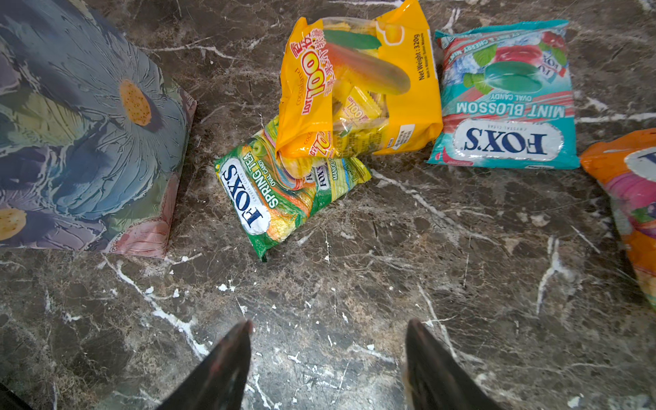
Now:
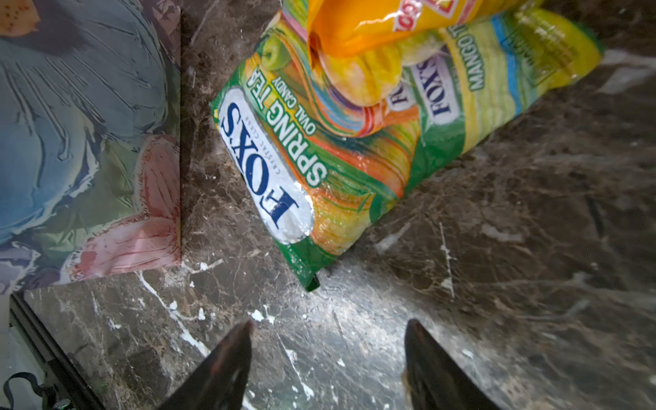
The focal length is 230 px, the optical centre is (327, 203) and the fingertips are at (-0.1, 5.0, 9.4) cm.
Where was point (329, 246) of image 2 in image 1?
[275, 237]
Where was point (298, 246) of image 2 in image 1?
[259, 236]
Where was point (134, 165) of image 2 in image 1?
[164, 188]
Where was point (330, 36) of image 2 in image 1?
[285, 149]
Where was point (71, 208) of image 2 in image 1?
[131, 206]
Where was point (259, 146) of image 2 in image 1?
[246, 188]
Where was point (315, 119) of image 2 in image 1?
[275, 180]
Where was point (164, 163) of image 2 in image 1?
[173, 189]
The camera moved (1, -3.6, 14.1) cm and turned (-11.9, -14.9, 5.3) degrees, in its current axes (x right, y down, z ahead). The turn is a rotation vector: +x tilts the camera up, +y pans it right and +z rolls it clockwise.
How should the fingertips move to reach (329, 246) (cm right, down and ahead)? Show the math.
Match in image 1: (275, 237)
Lens distortion: small
Without the rotation = (275, 237) rotated by (11.9, 14.9, -5.3) degrees = (337, 190)
Disparity in y = 190 - 246 = -56 px
Pixels from centre = 190 - 203 = -13 px
Depth = (focal length * move down - pixels from centre * move ahead) / disparity = (230 * (-3.6) - (-13) * 14.1) / (-56) = (-828 - (-183.3)) / (-56) = -644.7 / (-56) = 11.5 cm
Right of the camera = (x - centre x) * depth / focal length = (329 - 327) * 11.5 / 230 = 0.1 cm
Down from the camera = (y - centre y) * depth / focal length = (246 - 203) * 11.5 / 230 = 2.1 cm
Offset = (right, down, depth) - fingertips = (0.1, 2.1, 11.5) - (-0.1, 5.0, 9.4) = (0.2, -2.9, 2.1) cm
Between the fingers? no
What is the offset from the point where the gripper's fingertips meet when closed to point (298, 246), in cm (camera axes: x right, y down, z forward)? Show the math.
Match in image 1: (259, 236)
Lens distortion: small
Without the rotation = (259, 236) rotated by (11.9, 14.9, -5.3) degrees = (322, 191)
Disparity in y = 191 - 246 = -55 px
Pixels from centre = 191 - 203 = -12 px
Depth = (focal length * move down - pixels from centre * move ahead) / disparity = (230 * (-3.6) - (-12) * 14.1) / (-55) = (-828 - (-169.2)) / (-55) = -658.8 / (-55) = 12.0 cm
Right of the camera: about -1.6 cm
Down from the camera: about 2.1 cm
Offset = (right, down, depth) - fingertips = (-1.6, 2.1, 12.0) - (-0.1, 5.0, 9.4) = (-1.5, -2.9, 2.6) cm
Between the fingers? no
